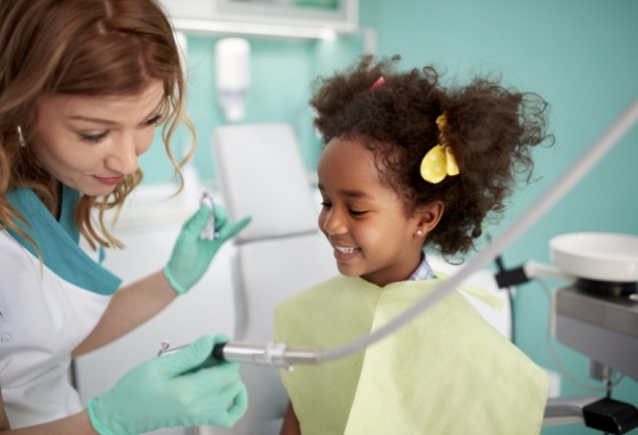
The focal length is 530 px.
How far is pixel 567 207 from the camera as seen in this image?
4.11 ft

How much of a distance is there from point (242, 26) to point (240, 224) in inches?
47.1

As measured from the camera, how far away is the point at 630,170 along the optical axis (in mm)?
997

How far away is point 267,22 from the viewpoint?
2.09 metres

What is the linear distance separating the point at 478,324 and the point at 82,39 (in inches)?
29.7

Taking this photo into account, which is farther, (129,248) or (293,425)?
(129,248)

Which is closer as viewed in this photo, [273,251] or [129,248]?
[273,251]

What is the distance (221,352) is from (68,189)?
53 centimetres

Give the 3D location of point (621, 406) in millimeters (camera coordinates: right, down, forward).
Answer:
(506, 317, 886)

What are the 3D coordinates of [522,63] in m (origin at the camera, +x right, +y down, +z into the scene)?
(0.55, -0.42, 1.43)

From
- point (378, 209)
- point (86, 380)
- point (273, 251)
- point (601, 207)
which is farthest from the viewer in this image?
point (86, 380)

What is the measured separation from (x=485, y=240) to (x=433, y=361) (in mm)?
445

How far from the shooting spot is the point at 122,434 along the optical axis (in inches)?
30.0

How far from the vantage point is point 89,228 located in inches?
43.0

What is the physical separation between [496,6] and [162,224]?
1393 millimetres

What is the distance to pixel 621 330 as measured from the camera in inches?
36.4

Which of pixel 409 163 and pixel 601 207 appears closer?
pixel 409 163

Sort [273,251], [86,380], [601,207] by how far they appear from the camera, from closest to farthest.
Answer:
[601,207], [273,251], [86,380]

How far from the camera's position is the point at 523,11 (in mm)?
1458

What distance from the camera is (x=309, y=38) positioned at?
7.95 feet

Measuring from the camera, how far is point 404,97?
3.05 ft

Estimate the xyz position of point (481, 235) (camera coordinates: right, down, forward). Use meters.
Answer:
(0.34, 0.04, 1.10)

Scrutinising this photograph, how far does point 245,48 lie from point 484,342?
69.2 inches
